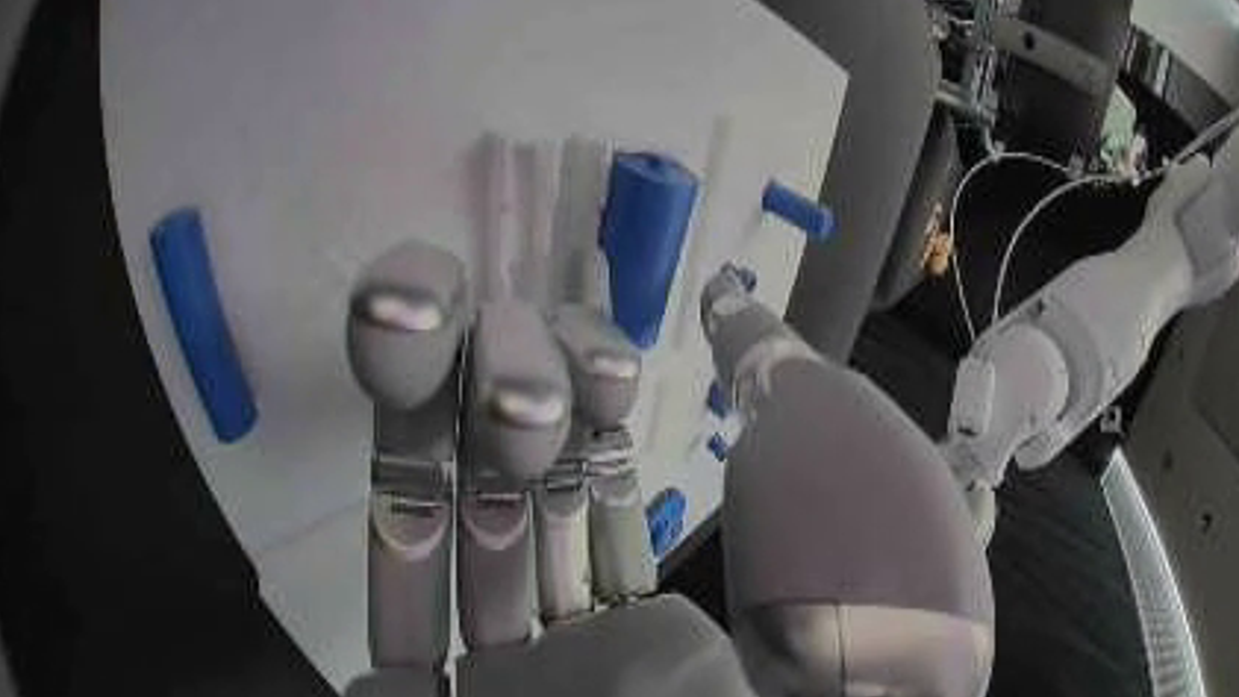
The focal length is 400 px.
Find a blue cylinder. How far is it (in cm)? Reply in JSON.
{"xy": [648, 195], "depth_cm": 12.6}
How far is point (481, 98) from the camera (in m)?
0.10
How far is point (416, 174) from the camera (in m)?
0.10
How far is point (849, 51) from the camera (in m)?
0.24
